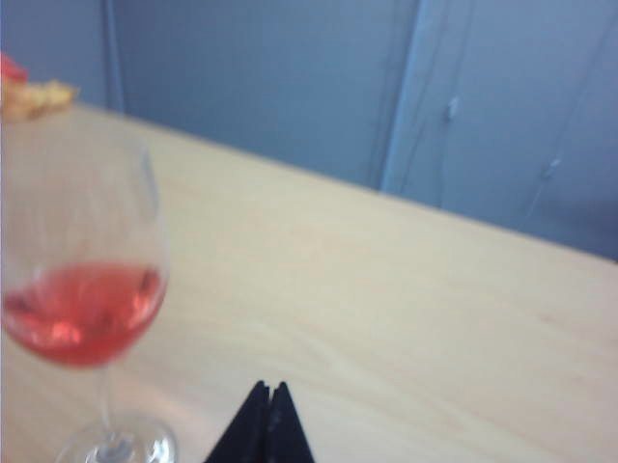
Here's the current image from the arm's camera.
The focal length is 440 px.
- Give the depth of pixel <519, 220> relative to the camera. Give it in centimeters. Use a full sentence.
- The distance from the camera to pixel <519, 220> is 187.9cm.
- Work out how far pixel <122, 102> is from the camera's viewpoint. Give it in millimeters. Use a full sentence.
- Seen from the camera, pixel <122, 102> lies at a depth of 2705mm.
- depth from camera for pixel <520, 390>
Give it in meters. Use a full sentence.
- Measured from the camera, pixel <520, 390> is 0.375m away.
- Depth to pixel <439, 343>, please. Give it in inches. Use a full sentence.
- From the lens, pixel <439, 343> is about 16.3in away.
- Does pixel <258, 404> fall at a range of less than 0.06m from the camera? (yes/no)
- No
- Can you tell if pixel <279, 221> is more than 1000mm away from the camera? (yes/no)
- No
